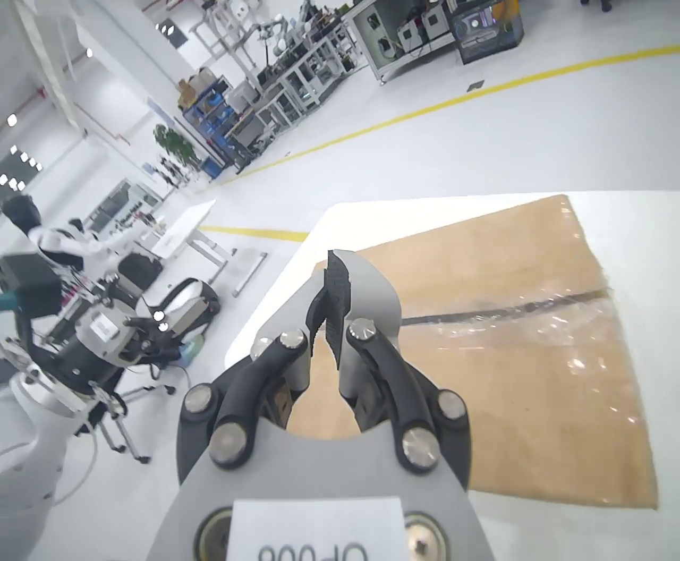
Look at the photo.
Depth of the box near 504,362 from the viewer? Report lengths in m. Just the number.
0.18
What's the camera depth reading for the spot at 222,118? Report lengths in m. Just the number.
5.41
Length of the straight line joining the box near 504,362 and the spot at 469,101? Report lengths in m. Just the number.
2.31
